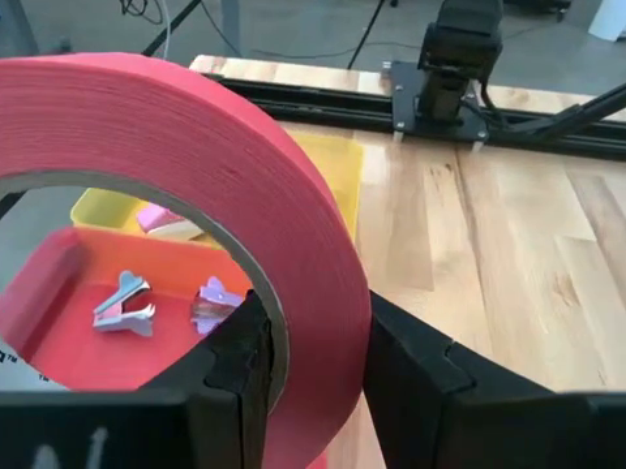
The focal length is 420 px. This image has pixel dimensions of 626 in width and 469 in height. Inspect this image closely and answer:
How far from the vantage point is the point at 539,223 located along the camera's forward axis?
1.639 ft

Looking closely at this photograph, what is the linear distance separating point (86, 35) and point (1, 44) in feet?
1.739

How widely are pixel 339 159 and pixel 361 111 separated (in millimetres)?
170

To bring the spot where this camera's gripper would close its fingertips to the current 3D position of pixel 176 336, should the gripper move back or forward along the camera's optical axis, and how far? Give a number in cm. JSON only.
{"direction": "forward", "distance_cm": 24.5}

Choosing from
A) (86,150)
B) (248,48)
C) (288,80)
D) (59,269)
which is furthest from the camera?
(248,48)

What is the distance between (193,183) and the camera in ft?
0.227

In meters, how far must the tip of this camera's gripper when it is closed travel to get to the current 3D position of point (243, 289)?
0.261

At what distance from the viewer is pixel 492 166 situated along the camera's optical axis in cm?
56.8

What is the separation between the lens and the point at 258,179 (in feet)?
0.231

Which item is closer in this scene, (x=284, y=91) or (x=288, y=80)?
(x=284, y=91)

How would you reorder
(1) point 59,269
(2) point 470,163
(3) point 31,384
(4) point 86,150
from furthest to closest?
1. (2) point 470,163
2. (1) point 59,269
3. (3) point 31,384
4. (4) point 86,150

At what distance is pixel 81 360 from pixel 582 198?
574 millimetres

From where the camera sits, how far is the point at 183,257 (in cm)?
35.0

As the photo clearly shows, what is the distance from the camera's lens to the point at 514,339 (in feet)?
1.273

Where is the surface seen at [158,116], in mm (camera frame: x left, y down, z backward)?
(24, -19, -64)

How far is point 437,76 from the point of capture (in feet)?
1.809

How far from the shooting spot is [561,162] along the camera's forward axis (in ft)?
1.918

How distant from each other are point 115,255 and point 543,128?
549 millimetres

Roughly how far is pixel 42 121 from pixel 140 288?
1.053ft

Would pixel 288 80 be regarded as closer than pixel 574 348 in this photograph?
No

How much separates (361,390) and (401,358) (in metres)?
0.021

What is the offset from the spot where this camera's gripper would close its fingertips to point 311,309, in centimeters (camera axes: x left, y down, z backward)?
(0.1, -0.6, 2.8)

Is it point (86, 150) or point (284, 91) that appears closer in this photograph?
point (86, 150)

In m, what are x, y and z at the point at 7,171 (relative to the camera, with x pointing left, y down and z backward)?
(0.050, -0.010, -0.065)

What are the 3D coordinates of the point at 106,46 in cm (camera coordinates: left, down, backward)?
(131.0, -119.4, -256.1)

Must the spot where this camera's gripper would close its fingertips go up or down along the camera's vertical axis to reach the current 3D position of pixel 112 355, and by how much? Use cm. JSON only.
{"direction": "down", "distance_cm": 8.0}

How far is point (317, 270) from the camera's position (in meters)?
0.079
